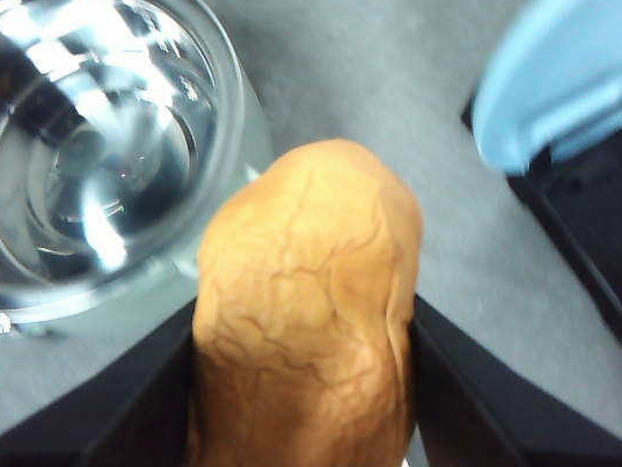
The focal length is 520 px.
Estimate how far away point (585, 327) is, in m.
0.39
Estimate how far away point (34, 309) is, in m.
0.28
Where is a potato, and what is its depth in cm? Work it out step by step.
Location: (308, 255)
Edge pixels: (197, 300), (411, 310)
Span in pixels = √((411 - 197)² + (310 - 300)²) = 214 px
Real span ≈ 4.4 cm
Distance from the camera = focal length · real span / span in pixels = 520 · 4.4 / 214 = 10.7 cm
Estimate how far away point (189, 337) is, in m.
0.10
